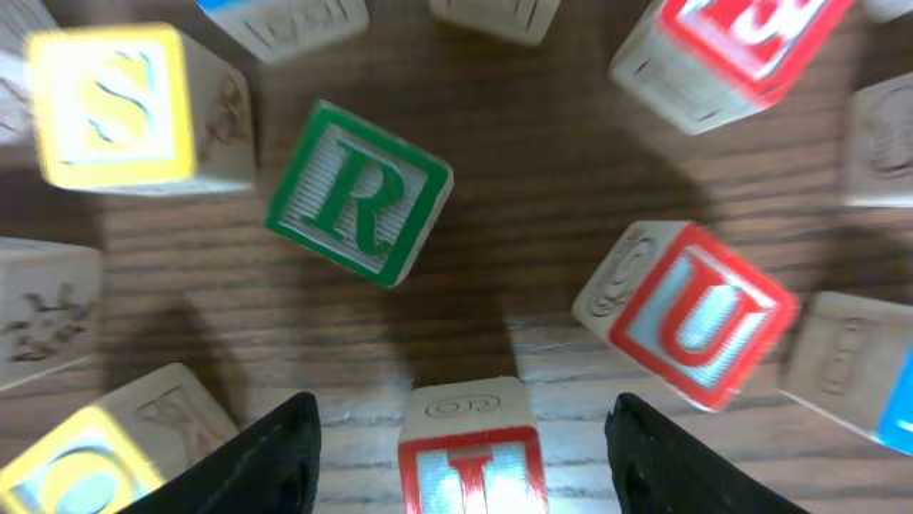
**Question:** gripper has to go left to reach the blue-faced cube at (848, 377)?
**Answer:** no

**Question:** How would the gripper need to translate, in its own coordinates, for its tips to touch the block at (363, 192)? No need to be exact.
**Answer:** 19 mm to the left, 43 mm up and 19 mm forward

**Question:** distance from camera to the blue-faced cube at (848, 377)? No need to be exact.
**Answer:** 107 mm

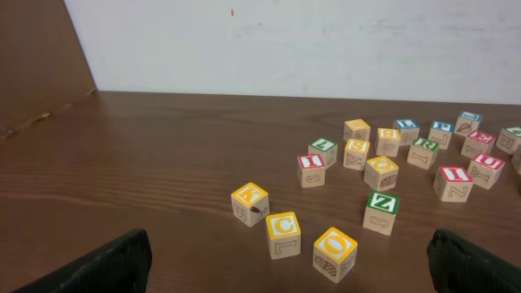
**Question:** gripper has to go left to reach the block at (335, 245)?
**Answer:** no

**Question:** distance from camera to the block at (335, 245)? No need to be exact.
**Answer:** 257 mm

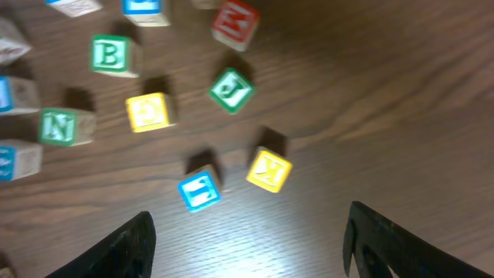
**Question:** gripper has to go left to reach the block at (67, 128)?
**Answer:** yes

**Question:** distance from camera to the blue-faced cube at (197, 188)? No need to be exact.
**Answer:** 223 mm

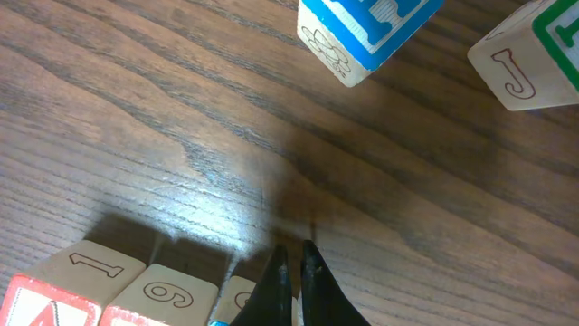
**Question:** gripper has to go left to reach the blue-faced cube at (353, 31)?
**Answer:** no

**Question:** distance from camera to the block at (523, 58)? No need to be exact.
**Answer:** 90 mm

